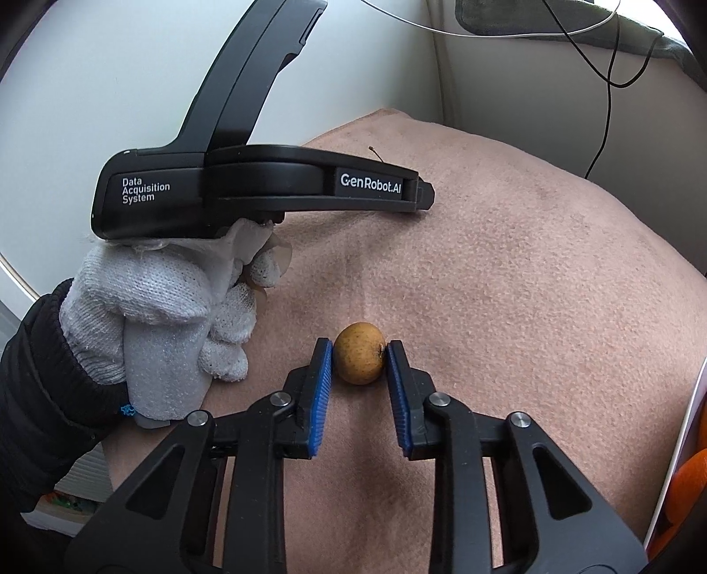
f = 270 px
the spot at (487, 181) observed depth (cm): 18.6
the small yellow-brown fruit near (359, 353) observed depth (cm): 11.2
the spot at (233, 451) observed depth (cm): 6.3
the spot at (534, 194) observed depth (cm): 16.7
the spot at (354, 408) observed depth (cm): 11.3
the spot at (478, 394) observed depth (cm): 10.5
